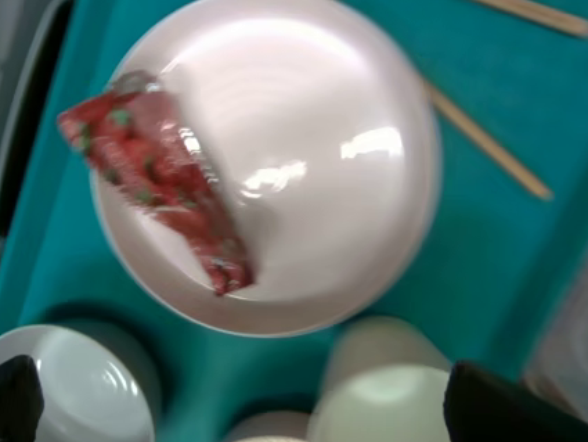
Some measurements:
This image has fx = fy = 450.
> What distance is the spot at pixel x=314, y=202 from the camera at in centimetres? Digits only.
25.9
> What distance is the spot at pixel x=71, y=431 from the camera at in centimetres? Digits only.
29.0
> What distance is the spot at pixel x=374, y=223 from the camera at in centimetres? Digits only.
25.5
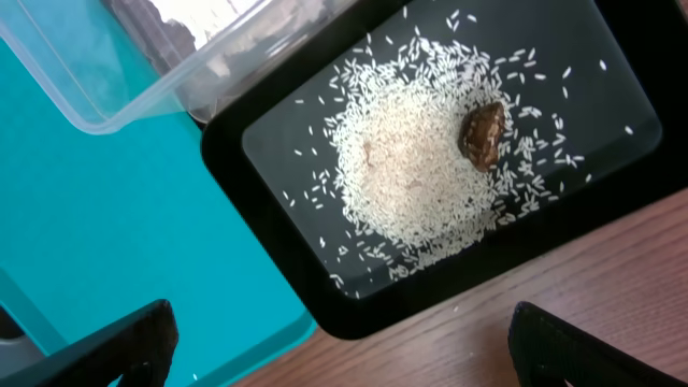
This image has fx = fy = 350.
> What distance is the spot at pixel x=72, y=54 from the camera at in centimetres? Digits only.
19.5
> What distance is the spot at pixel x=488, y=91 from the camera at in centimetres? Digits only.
22.9
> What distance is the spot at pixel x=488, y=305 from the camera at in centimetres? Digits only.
27.0
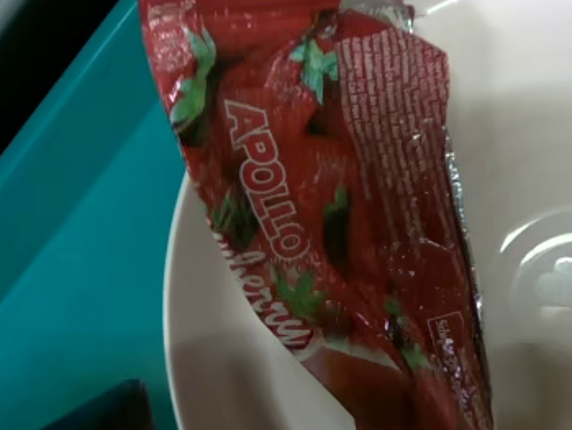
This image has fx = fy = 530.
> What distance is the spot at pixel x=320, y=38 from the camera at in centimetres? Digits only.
9.7
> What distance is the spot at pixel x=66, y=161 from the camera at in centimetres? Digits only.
14.9
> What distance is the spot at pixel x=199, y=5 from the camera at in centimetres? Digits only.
8.9
